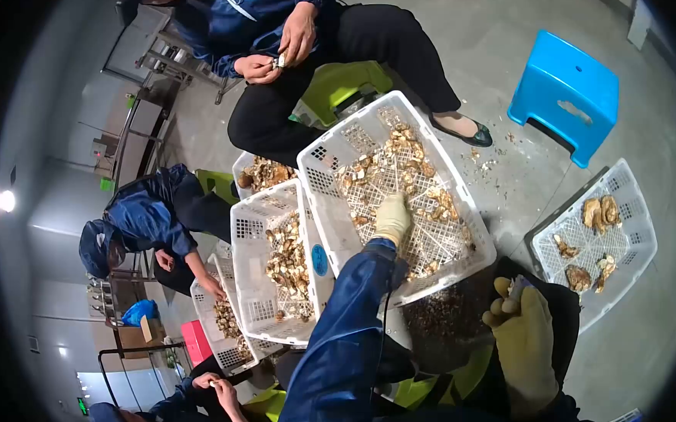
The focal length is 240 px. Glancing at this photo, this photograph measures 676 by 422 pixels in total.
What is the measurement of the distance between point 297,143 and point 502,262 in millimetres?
748

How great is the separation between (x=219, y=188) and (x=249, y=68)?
36.32 inches

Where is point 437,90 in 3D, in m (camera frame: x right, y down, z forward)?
(0.254, -0.316, 0.514)

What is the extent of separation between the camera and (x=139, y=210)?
0.733 metres

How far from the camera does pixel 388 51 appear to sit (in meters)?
0.459

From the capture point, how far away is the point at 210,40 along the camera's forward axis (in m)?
0.497

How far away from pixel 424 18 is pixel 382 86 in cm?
48.8

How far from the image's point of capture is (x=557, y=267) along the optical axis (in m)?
0.504

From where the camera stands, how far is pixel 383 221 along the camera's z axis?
53.5 cm

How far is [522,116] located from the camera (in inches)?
23.38

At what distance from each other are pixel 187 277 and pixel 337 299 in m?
1.028

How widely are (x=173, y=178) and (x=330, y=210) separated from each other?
81.3cm

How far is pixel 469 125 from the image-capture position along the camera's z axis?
671mm

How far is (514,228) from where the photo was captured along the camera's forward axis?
615mm

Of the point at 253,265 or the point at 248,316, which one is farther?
the point at 253,265

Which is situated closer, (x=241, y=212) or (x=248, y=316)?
(x=248, y=316)

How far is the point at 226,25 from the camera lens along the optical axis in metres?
0.443

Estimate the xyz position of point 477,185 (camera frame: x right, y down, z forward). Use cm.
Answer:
(47.7, -8.9, 70.1)

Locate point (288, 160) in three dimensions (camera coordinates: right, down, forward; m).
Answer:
(-0.145, -0.149, 0.666)

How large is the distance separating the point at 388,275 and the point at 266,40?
0.704 metres
